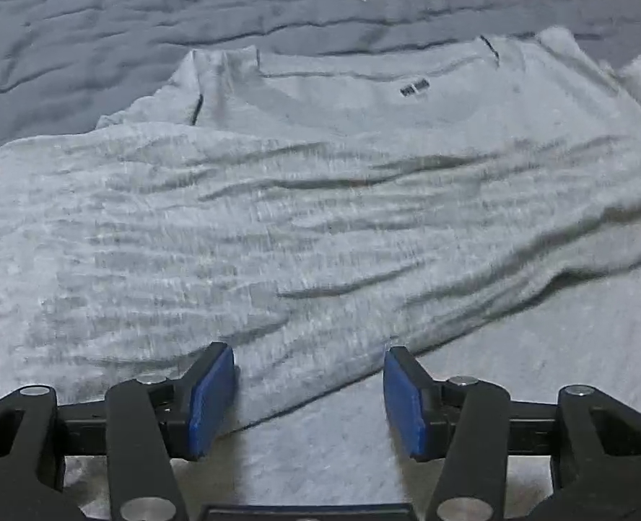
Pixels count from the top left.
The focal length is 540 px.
Q: what depth is point (422, 20) at
I need it in centimetres.
A: 39.5 cm.
Q: How far does the camera sit from point (357, 310) (centimetres)?
A: 18.8 cm.
Q: Checking: how far is point (162, 117) from my camera right now (centimetres)?
A: 24.9 cm.
Q: For this image, determine the depth of point (637, 464). I need it in centimetres.
A: 6.5 cm.
Q: Determine whether point (635, 453) or point (234, 455) is closer to the camera.
A: Point (635, 453).
Q: Between point (234, 455) and point (422, 20), how far is it (centimetres)?
A: 36.5 cm.
Q: How much distance separates the camera from point (270, 457) (centimetres)?
A: 15.0 cm.
